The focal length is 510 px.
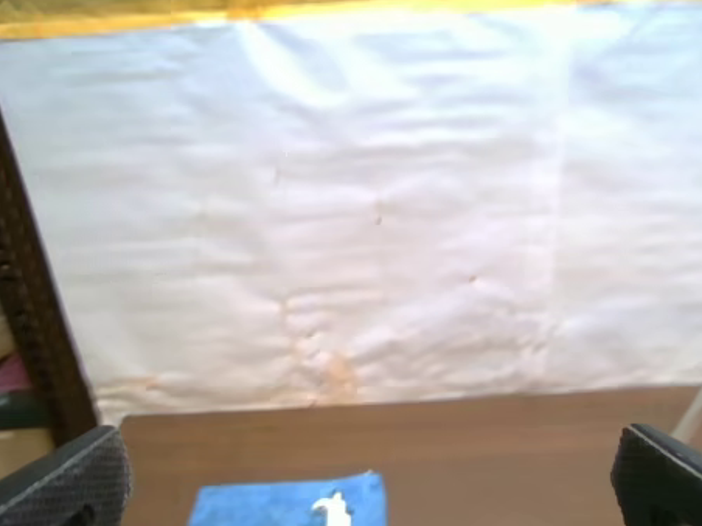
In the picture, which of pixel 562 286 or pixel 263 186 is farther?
pixel 562 286

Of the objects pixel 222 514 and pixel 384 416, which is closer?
pixel 222 514

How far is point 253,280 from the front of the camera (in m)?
0.87

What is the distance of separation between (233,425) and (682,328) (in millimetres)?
855

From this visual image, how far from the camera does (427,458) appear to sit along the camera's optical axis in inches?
32.96

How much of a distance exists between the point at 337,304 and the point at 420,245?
17.7 cm

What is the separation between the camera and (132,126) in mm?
763

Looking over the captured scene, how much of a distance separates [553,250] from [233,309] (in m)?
0.56

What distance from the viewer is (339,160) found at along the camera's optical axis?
78.9 cm

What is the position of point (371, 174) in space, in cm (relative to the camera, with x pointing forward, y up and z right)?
(79.9, 14.0, 3.4)

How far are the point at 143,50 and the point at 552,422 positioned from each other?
0.90 meters

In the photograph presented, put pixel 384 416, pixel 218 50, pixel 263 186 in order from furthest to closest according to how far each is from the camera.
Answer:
pixel 384 416 → pixel 263 186 → pixel 218 50

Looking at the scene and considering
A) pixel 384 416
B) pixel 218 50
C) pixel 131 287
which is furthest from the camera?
pixel 384 416

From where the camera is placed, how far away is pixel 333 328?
906 millimetres

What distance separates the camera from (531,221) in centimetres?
83.6

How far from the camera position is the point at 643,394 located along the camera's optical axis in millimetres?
942

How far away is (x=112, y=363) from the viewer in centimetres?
93.1

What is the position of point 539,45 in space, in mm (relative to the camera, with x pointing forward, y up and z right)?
(730, 317, 275)

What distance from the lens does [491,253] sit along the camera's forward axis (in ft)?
2.81

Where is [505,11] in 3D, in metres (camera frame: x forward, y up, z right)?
(0.711, 0.356, 0.219)

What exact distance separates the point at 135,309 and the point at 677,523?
920 millimetres

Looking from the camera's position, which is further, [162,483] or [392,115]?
[162,483]

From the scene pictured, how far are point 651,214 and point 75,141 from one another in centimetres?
93.4
